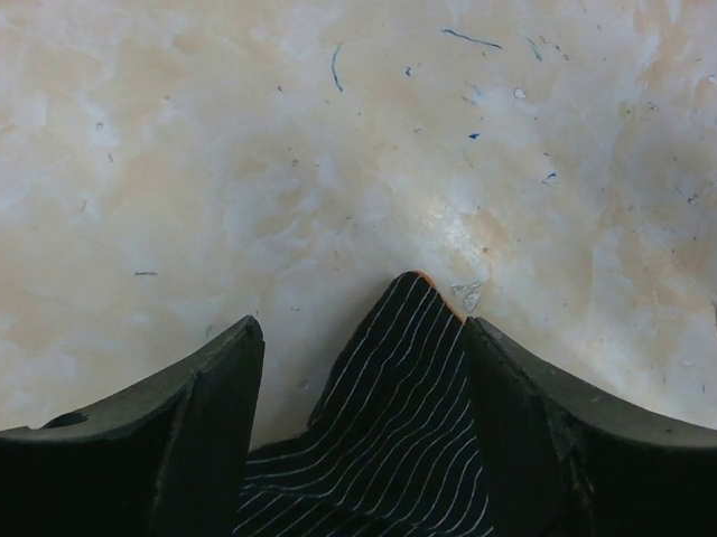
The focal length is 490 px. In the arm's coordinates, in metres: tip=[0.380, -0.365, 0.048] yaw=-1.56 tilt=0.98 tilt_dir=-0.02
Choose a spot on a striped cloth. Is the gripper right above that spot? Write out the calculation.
Striped cloth: at (376, 476)
Spot straight below the gripper: (359, 329)
Gap right in the image ≈ 0.006 m
Gap up in the image ≈ -0.051 m
Image right, in the arm's axes = (cos(yaw), sin(yaw)) = (cos(-1.56), sin(-1.56)) = (0.011, -1.000)
Image up, in the arm's axes = (-sin(yaw), cos(yaw)) = (1.000, 0.011)
Move = gap right · image right + gap up · image up = 0.006 · (0.011, -1.000) + (-0.051) · (1.000, 0.011) = (-0.051, -0.007) m
Goal = tip + move = (0.380, -0.365) + (-0.051, -0.007) = (0.329, -0.372) m
Distance to move = √((-0.051)² + (-0.007)²) = 0.051 m
Lined up (within 0.02 m)? 0.051 ≥ 0.02, so no
